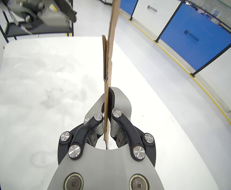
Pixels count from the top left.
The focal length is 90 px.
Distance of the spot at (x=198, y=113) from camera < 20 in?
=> no
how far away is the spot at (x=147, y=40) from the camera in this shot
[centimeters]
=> 225.8
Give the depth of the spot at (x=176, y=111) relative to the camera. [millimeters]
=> 1237
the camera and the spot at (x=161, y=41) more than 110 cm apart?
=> yes
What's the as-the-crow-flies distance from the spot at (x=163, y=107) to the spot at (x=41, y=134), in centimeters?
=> 46.3
